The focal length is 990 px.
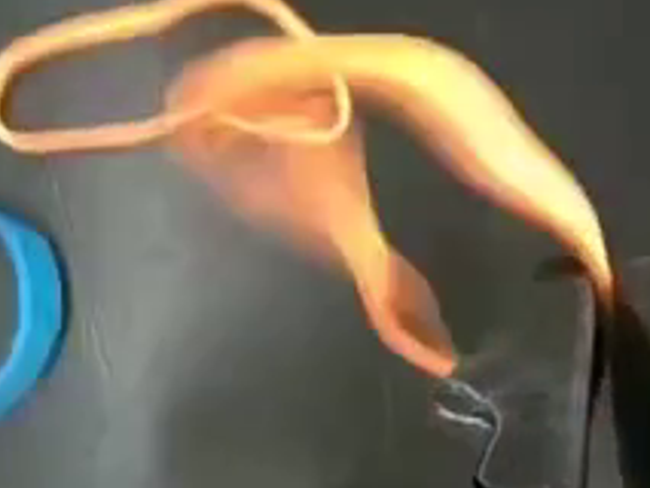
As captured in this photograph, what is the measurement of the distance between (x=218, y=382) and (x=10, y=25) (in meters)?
0.087

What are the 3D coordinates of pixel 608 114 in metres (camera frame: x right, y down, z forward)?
(0.063, -0.029, 0.213)

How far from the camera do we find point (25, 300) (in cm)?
20.3

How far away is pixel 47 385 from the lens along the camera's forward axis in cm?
21.5

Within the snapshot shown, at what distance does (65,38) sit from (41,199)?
0.111ft

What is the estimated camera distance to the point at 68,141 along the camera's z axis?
21.7 cm

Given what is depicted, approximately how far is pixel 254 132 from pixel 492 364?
0.477 feet

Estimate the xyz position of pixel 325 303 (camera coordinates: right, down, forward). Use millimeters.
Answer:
(1, 12, 213)

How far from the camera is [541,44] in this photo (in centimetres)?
21.5

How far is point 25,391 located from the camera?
21.4 centimetres

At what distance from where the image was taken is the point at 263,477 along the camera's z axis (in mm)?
211

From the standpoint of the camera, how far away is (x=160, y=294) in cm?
21.5

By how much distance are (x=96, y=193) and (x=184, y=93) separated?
0.027 meters

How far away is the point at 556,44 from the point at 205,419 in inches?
4.27

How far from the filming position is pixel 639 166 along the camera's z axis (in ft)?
0.694

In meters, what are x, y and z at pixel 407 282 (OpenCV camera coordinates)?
(0.018, 0.008, 0.213)

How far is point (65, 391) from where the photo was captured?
8.46 inches
